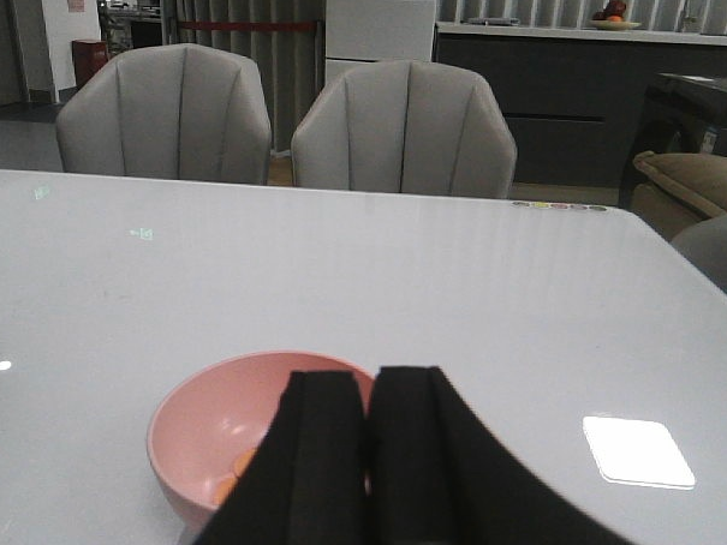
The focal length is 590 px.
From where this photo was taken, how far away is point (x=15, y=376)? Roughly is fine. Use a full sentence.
From the viewpoint of this photo, point (x=15, y=376) is 44 cm away.

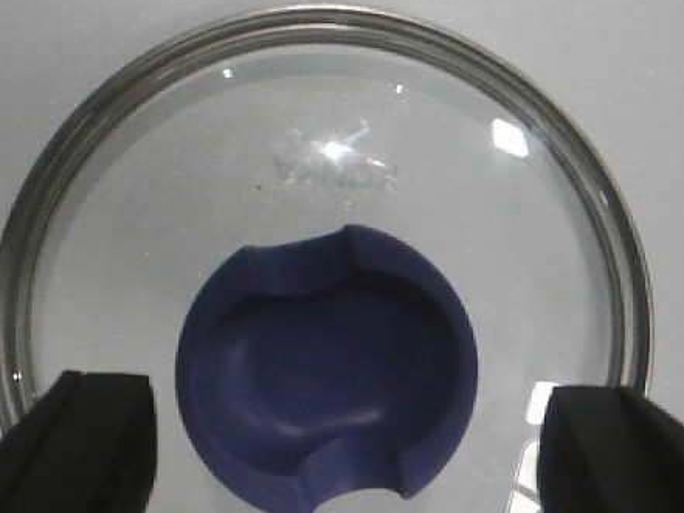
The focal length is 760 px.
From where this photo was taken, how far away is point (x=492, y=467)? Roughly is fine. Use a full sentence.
From the viewpoint of this photo, point (x=492, y=467) is 21 cm away.

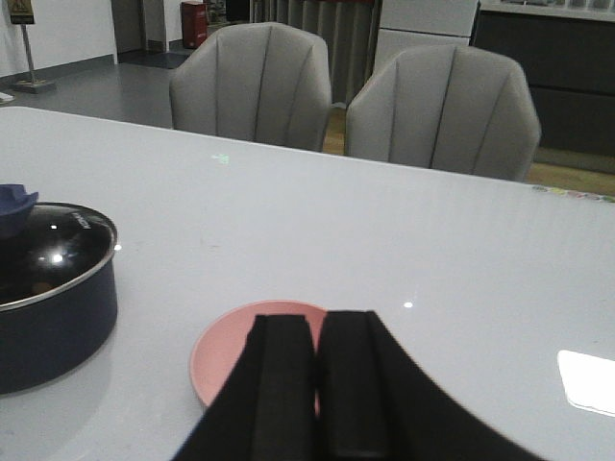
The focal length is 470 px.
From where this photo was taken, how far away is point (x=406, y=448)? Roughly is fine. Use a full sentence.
From the viewpoint of this photo, point (x=406, y=448) is 7 cm away.

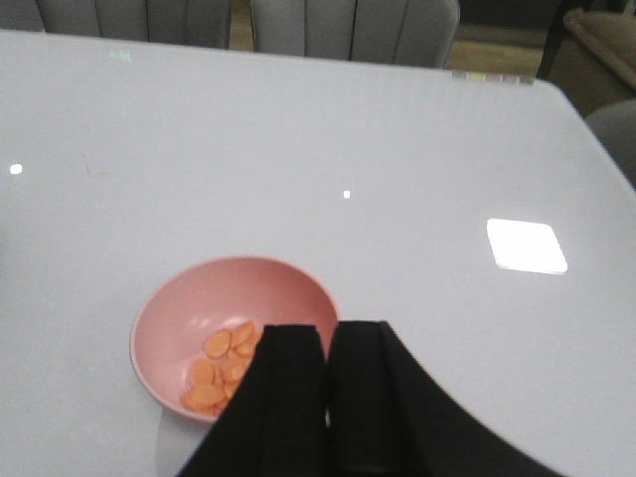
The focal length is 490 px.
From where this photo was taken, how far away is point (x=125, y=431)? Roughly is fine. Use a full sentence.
From the viewpoint of this photo, point (x=125, y=431) is 32 cm away.

